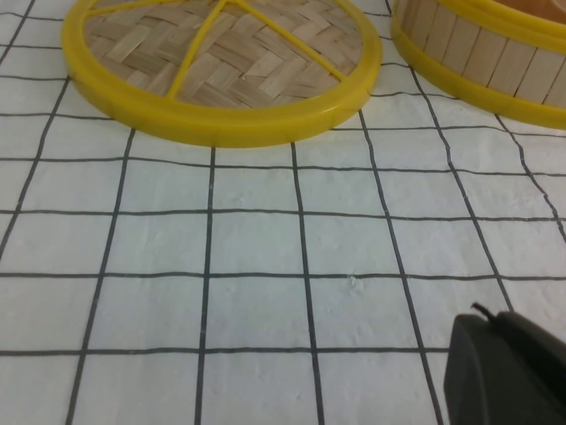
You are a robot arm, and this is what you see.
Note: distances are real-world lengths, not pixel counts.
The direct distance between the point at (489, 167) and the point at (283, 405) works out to 20.2 cm.
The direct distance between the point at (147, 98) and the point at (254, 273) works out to 13.0 cm.
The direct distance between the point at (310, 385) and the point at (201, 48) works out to 22.0 cm.
